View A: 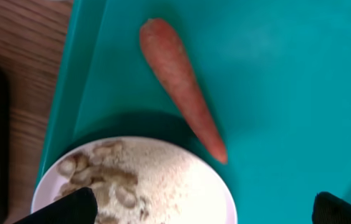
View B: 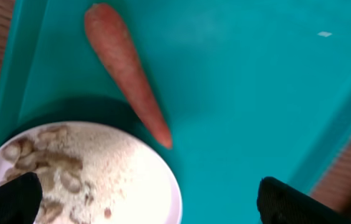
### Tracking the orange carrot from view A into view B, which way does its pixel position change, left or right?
Left.

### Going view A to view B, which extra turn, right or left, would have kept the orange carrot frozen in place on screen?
Left.

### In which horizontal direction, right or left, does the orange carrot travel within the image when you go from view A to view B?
Left.

